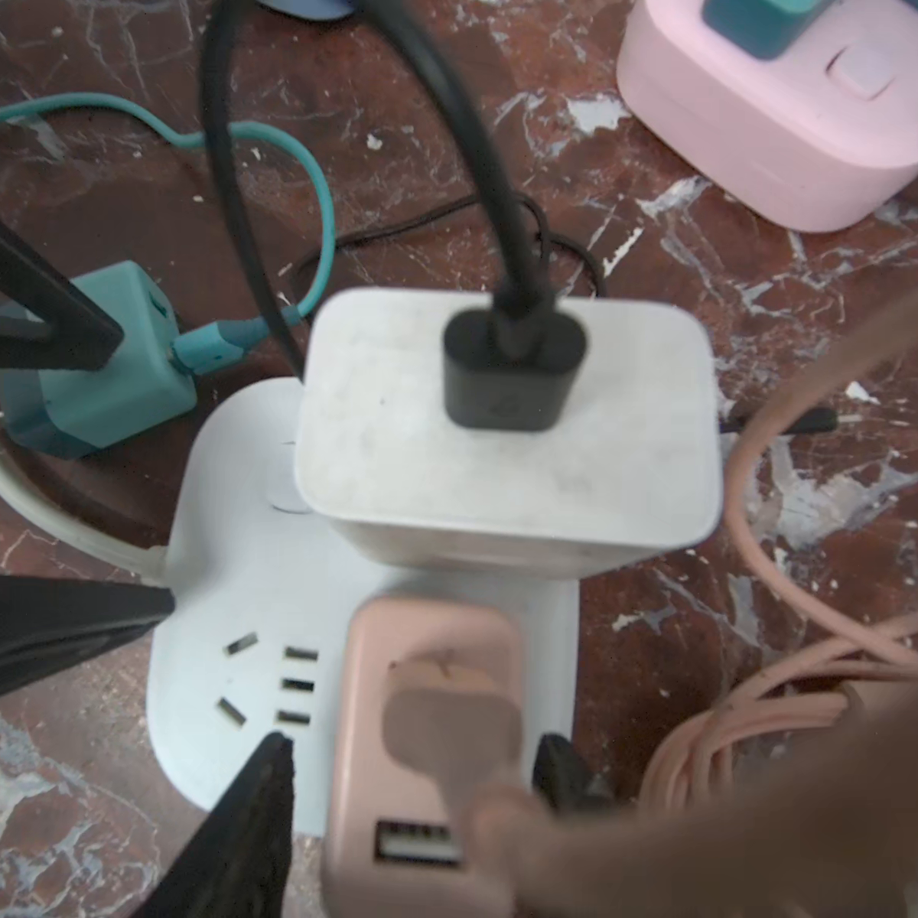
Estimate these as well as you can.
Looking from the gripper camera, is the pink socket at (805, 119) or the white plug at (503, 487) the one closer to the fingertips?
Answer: the white plug
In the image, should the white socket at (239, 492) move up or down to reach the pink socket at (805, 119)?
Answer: up
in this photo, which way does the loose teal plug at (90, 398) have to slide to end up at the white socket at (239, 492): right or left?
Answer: right
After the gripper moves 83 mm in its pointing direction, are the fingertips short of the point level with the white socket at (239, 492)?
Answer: no
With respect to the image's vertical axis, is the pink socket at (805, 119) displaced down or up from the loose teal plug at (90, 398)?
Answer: up
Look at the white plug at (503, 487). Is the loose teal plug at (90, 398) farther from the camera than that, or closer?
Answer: farther
